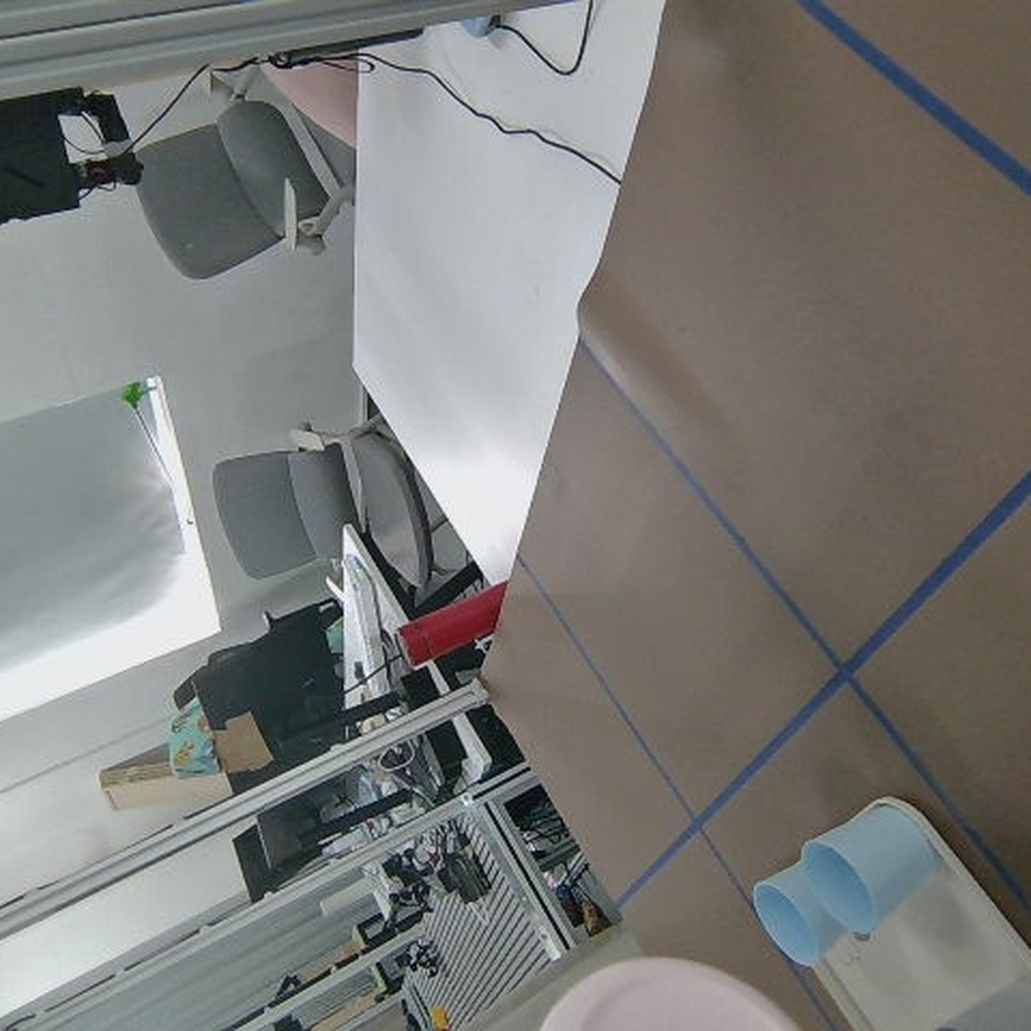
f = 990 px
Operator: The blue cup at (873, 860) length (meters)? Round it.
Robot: about 0.10 m
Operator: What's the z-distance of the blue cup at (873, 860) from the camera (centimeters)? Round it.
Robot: about 74 cm
